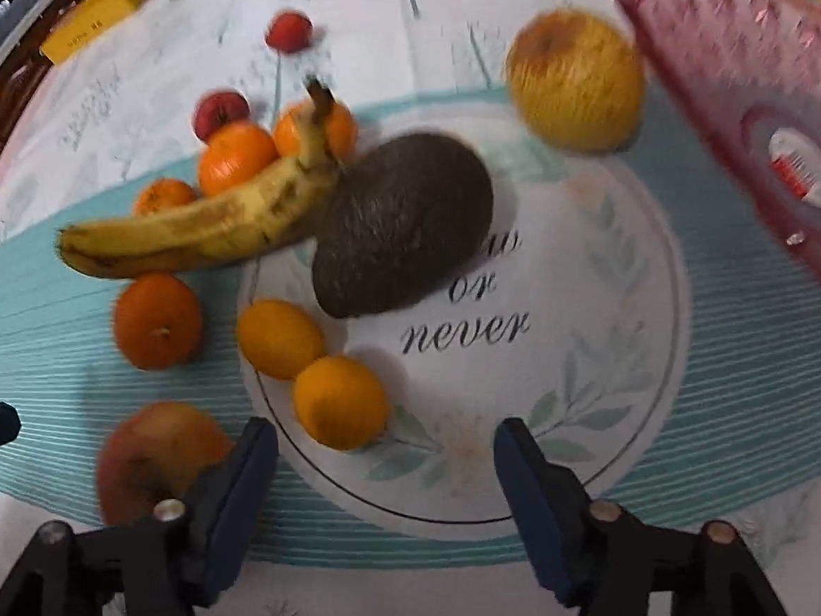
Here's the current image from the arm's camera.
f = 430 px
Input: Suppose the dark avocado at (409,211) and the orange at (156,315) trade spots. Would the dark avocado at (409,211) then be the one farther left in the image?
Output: yes
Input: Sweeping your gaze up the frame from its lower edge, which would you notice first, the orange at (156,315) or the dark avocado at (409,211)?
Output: the orange
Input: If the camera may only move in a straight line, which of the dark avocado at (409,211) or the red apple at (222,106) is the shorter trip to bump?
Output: the dark avocado
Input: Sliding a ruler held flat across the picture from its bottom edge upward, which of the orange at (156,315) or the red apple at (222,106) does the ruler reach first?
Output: the orange
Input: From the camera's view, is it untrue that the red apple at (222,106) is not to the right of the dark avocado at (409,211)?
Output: no
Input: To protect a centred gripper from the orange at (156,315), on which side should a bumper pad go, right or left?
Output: left
